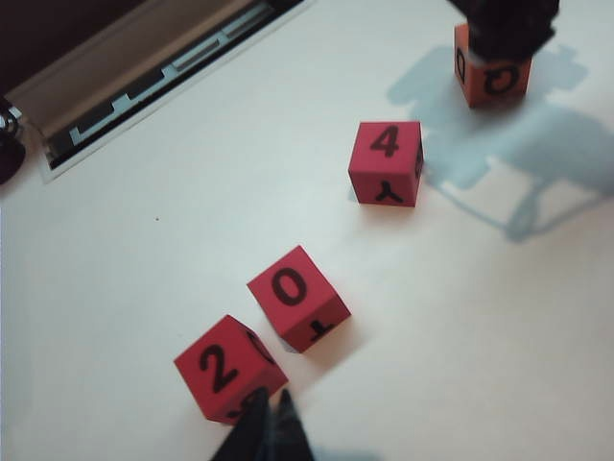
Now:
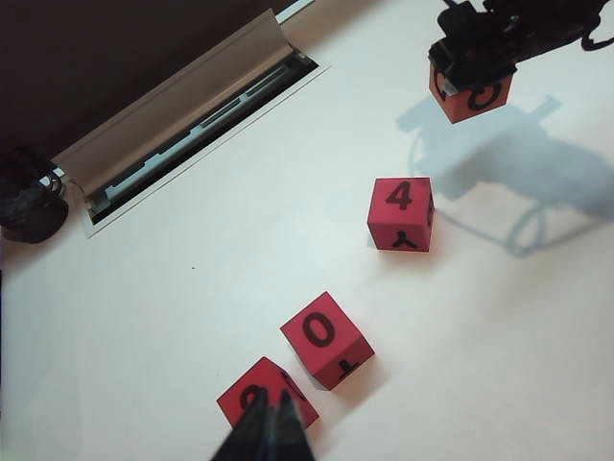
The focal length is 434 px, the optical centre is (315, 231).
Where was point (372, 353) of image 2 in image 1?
[348, 315]
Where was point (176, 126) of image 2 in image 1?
[145, 63]
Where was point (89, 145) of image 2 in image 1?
[47, 82]
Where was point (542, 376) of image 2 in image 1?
[532, 343]
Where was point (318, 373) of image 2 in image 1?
[288, 334]
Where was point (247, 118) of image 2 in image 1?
[223, 57]
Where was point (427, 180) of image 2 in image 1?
[417, 124]
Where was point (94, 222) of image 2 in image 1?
[52, 167]
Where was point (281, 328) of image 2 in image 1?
[248, 284]
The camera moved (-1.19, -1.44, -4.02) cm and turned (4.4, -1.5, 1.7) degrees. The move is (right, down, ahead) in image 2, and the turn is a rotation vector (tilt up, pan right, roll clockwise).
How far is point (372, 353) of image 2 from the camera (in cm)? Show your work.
Match in image 1: (348, 315)
Lens distortion: small
Without the rotation = (348, 315) rotated by (-4.4, 1.5, -1.7) degrees = (363, 349)
Shift in x = 363 - 372 = -9 px, too small to triangulate
Depth ≈ 37.3 cm
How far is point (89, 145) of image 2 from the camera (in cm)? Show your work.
Match in image 1: (47, 82)
Lens distortion: small
Without the rotation = (47, 82) rotated by (-4.4, 1.5, -1.7) degrees = (64, 128)
Shift in x = 64 - 89 = -25 px
Pixels from centre = 64 - 315 = -251 px
Depth = (focal length · move right - pixels from centre · move ahead) / shift = (434 · (-1.19) - (-251) · (-4.02)) / (-25) = (-516.46 - 1009.02) / (-25) = -1525.48 / (-25) = 61.0 cm
